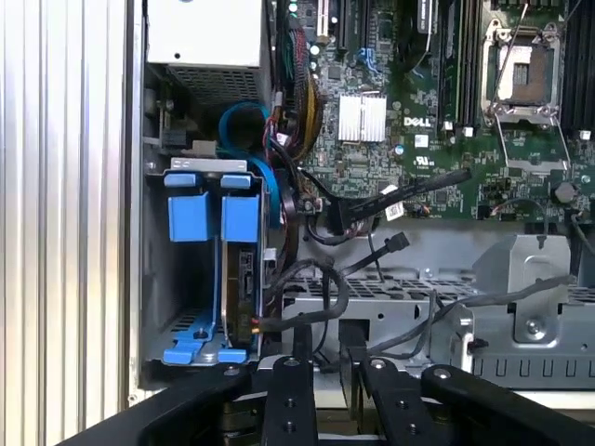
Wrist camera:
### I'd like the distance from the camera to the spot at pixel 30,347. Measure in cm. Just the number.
36.4

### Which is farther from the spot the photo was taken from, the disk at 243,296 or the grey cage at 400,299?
grey cage

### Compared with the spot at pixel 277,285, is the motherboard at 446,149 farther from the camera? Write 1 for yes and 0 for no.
1

